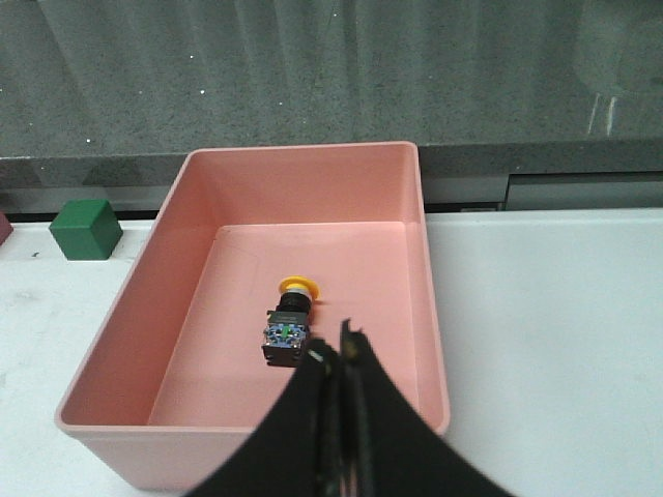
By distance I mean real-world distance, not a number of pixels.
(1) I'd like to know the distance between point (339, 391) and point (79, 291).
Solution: 526 millimetres.
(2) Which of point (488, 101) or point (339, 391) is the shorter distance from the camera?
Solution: Point (339, 391).
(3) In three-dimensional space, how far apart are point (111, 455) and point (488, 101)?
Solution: 515 millimetres.
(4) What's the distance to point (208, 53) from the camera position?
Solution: 773 millimetres.
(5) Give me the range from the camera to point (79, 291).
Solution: 547 millimetres.
